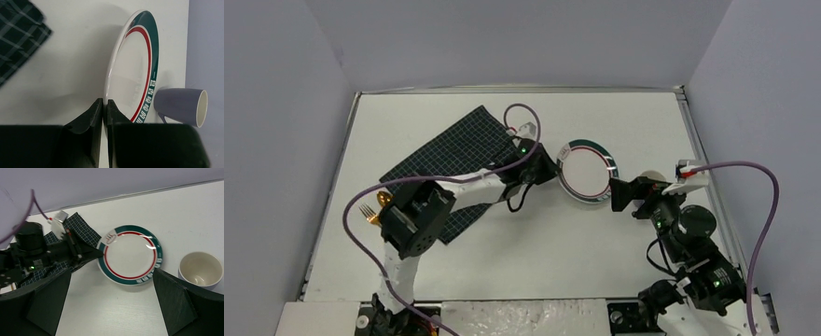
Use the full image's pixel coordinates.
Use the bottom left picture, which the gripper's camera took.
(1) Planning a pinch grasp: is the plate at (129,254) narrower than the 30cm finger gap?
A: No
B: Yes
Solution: B
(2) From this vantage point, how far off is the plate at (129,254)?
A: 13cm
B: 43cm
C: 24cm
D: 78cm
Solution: B
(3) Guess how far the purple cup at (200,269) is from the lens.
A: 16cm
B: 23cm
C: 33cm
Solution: C
